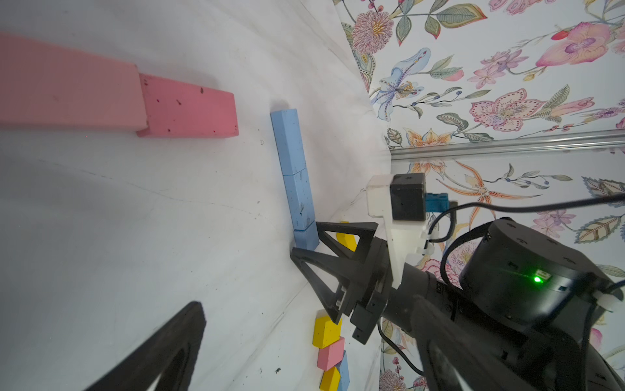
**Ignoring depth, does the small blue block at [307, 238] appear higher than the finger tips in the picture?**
Yes.

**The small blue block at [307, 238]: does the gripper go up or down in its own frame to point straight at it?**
For pointing at the small blue block at [307, 238], the required vertical shift in the gripper's frame is down.

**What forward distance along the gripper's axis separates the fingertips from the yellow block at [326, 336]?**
0.115m along the approach axis.

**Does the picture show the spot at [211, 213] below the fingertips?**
No.

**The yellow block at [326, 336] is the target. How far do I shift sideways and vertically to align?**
0.022m right and 0.204m down to line up with the yellow block at [326, 336].

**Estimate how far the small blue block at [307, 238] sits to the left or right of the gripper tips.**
Roughly 0.003m left for the small blue block at [307, 238].

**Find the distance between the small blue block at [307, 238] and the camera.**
Depth: 0.247m.

